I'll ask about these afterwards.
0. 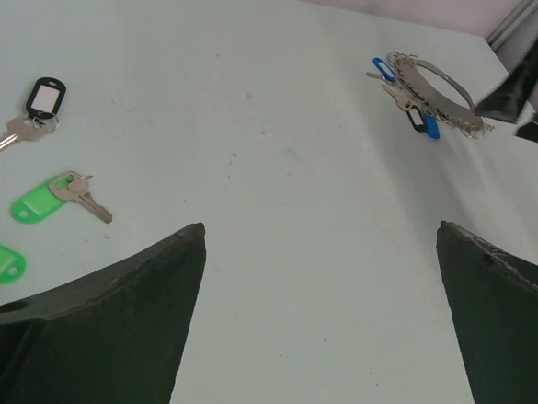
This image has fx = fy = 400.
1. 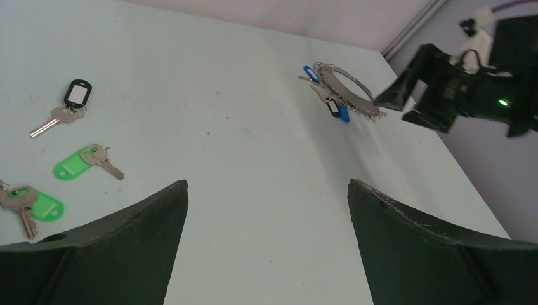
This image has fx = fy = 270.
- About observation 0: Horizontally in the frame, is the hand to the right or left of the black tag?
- right
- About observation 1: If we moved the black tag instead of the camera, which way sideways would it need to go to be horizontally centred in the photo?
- right
